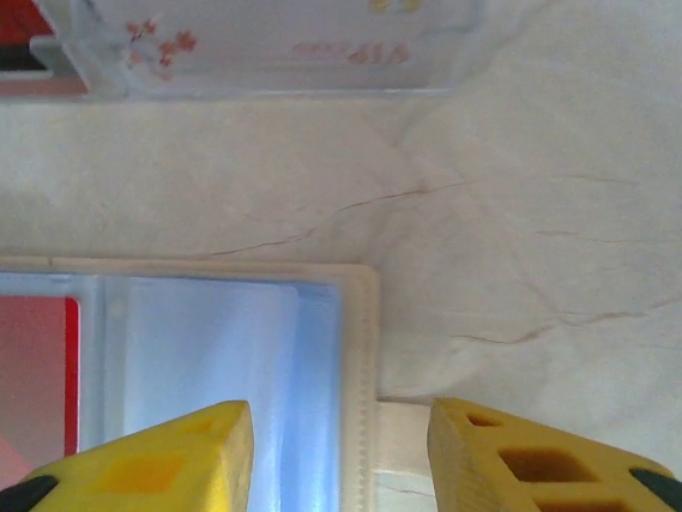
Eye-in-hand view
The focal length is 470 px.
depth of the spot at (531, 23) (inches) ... 5.4
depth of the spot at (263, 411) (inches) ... 5.4
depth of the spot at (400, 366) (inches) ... 5.7
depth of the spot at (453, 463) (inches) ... 3.0
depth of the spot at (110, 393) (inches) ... 5.5
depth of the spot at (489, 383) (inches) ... 5.6
